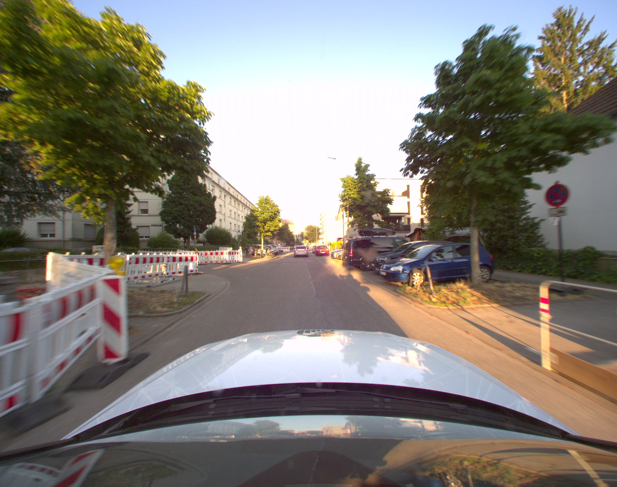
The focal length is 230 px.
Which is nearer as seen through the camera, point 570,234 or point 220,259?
point 570,234

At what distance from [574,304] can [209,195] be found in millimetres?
29539

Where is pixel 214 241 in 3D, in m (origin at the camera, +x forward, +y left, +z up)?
(36.28, 15.47, 0.02)

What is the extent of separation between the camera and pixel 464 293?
613cm

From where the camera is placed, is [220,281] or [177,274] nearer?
[220,281]

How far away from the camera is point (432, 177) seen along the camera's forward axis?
21.8ft

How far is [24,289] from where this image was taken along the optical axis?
13.1ft

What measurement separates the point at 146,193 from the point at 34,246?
92.8 ft

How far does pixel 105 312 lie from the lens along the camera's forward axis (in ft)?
9.85

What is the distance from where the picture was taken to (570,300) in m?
5.53

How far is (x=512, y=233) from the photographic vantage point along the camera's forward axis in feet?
34.2

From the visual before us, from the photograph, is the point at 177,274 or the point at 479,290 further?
the point at 177,274

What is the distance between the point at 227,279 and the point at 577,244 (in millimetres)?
15476

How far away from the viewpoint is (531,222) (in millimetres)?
10575

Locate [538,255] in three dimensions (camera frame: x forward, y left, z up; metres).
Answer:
(9.56, -9.35, -0.53)

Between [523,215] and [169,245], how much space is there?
26.8 meters

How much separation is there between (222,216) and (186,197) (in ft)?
83.0

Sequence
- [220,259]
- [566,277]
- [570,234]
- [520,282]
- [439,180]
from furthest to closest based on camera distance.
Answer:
[220,259], [570,234], [566,277], [520,282], [439,180]

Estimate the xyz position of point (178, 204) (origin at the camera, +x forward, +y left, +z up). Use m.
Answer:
(24.62, 14.34, 3.93)

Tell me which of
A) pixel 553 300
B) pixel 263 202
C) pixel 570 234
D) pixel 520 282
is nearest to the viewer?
pixel 553 300

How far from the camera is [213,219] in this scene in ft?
88.5

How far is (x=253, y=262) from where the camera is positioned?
21.9 metres

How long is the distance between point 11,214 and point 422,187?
16.4 metres
